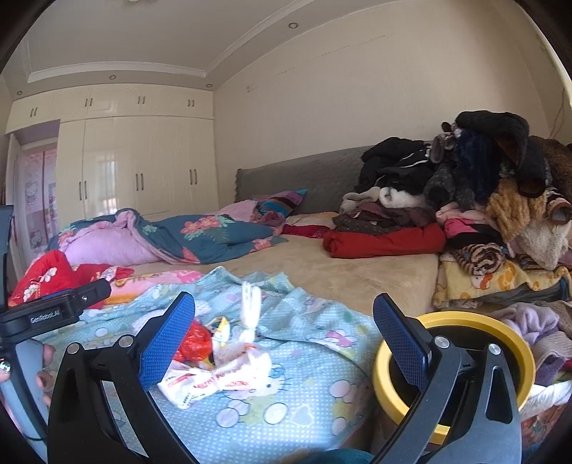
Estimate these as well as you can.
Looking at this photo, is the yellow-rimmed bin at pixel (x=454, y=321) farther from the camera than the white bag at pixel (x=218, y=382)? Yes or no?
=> Yes
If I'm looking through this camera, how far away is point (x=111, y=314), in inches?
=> Roughly 16.0 inches.
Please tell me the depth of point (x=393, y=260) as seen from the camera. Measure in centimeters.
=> I'd estimate 73.9 centimeters.
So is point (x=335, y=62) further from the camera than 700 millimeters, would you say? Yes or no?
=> Yes
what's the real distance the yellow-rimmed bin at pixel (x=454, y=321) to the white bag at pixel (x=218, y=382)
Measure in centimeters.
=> 40.5 centimeters
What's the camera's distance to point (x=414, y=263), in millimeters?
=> Somewhere near 683 millimeters.
